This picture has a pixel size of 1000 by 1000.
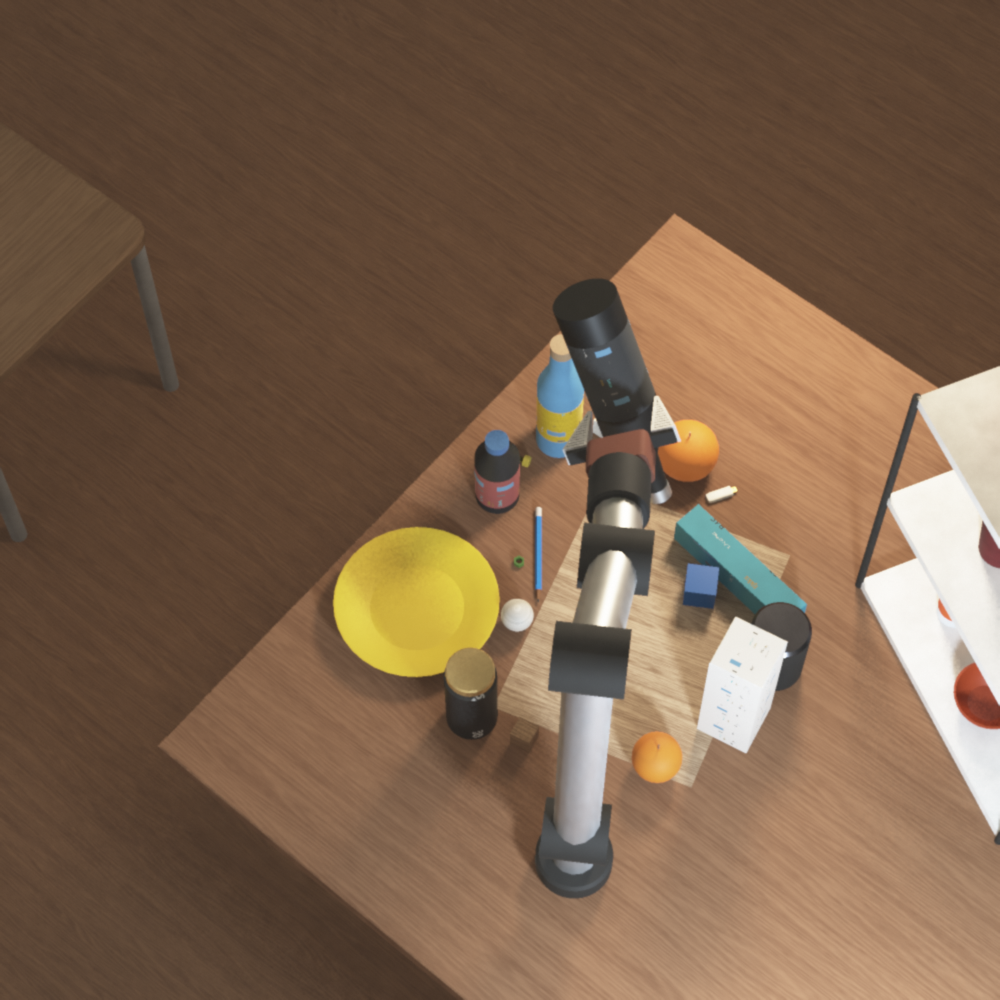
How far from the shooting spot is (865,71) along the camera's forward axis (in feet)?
14.03

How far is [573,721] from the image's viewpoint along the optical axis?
7.599 feet

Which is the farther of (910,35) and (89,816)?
(910,35)

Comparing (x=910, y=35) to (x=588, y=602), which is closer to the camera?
(x=588, y=602)

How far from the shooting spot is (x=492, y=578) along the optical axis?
284.9cm

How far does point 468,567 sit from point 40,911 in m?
1.08

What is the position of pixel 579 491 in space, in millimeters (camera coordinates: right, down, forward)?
(104, -11, 2935)

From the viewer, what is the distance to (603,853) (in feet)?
8.42

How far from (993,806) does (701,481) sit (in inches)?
22.22

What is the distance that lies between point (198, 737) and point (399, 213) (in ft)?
5.22

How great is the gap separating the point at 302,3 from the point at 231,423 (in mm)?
948

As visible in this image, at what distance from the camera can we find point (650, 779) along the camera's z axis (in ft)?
8.90

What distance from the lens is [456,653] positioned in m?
2.67

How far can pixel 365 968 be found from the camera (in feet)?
11.32

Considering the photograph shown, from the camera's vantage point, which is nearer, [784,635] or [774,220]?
[784,635]

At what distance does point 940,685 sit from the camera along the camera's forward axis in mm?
2787

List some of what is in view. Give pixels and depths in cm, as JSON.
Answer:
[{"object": "ball", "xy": [517, 615], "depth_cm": 280.7}, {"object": "block", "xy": [524, 734], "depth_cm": 273.8}]

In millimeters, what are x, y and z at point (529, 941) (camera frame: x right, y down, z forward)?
(35, 520, 2648)
